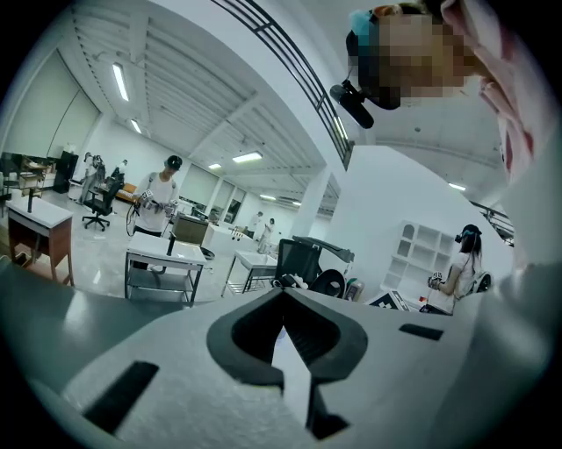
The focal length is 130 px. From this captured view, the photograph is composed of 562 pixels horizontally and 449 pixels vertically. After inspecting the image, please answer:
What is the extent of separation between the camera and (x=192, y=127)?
255.8cm

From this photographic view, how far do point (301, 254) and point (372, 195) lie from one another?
7.000 ft

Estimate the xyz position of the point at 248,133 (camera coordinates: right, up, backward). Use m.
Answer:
(-0.673, 1.882, -2.411)

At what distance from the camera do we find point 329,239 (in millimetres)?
2644

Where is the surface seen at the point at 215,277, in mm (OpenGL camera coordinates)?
(-1232, -1023, -2231)

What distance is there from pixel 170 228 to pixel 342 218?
485.6 cm

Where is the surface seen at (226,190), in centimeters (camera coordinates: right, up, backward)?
(-213.8, 127.3, -483.5)

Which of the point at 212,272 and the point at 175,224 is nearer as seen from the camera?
the point at 212,272

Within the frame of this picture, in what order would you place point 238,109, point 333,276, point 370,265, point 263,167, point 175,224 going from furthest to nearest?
point 263,167 > point 175,224 > point 370,265 > point 238,109 > point 333,276

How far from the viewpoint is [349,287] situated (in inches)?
63.89

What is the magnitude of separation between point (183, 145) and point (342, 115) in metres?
5.40

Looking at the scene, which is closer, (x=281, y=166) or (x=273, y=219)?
(x=281, y=166)

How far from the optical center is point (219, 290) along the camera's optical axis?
1894mm

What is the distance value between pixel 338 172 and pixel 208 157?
4374 mm

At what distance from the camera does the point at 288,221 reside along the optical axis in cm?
486.8

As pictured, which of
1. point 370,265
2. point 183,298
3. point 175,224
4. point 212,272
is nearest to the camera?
point 183,298

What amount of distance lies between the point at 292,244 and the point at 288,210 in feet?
12.67

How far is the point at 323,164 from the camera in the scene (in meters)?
2.17

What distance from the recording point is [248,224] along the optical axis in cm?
504.1

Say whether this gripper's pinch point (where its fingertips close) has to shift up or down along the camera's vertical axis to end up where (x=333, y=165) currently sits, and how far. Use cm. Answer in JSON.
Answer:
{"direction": "up", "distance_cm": 115.2}

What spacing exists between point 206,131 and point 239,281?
11.820 ft

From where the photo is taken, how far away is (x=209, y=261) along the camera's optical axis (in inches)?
107.74

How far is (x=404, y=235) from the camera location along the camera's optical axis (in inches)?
65.87

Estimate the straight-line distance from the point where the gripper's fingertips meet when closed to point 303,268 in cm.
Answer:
123.2

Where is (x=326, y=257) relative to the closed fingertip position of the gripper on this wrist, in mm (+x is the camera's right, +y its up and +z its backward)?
(455, -298, -1183)

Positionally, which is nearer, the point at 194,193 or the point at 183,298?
the point at 183,298

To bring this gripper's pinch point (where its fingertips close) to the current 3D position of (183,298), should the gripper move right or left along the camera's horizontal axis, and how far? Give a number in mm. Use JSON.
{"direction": "left", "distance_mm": 1117}
